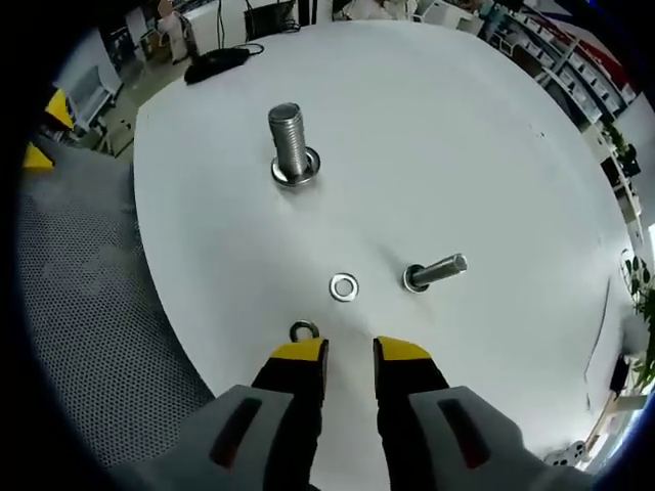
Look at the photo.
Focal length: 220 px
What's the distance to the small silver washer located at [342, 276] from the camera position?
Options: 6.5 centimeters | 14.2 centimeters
14.2 centimeters
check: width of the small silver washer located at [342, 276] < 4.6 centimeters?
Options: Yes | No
Yes
